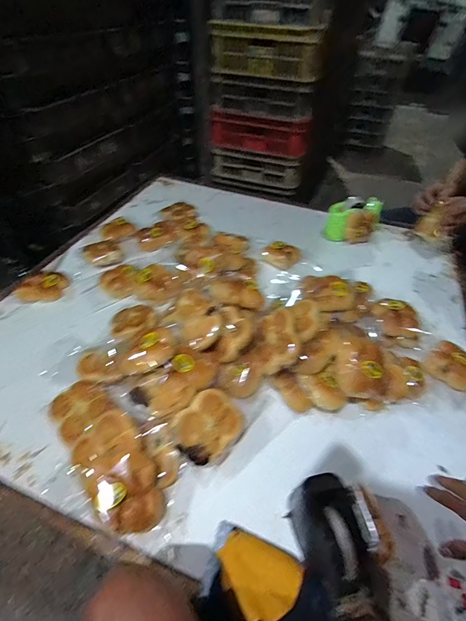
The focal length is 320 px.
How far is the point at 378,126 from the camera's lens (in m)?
2.36

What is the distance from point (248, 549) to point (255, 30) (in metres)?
1.49

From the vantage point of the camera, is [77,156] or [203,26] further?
[203,26]

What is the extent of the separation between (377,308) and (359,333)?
7.8 cm

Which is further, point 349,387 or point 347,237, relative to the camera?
point 347,237

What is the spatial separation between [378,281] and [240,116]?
89.8 cm

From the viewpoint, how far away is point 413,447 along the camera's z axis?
0.62 meters

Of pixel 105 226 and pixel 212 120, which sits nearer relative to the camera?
pixel 105 226

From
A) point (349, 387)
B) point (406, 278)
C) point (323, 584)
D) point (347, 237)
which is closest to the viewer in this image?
point (323, 584)

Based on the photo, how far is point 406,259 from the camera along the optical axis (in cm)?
105.1

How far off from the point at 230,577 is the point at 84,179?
1104 mm

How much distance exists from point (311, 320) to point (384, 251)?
1.823ft

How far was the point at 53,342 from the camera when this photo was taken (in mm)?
774

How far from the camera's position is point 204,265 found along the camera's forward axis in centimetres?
84.7

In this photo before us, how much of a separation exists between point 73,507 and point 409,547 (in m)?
0.56

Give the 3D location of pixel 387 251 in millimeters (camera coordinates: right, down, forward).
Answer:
(508, -194, 1056)

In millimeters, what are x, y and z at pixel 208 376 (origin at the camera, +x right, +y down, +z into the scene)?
(-47, 129, 631)

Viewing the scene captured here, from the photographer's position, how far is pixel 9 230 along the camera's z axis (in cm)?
122.8

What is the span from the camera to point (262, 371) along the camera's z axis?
655 millimetres

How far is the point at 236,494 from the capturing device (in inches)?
22.31

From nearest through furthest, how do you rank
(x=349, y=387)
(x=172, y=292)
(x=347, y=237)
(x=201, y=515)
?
(x=201, y=515) < (x=349, y=387) < (x=172, y=292) < (x=347, y=237)

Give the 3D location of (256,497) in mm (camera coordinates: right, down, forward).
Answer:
(42, 329, 566)

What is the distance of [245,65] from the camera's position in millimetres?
1216
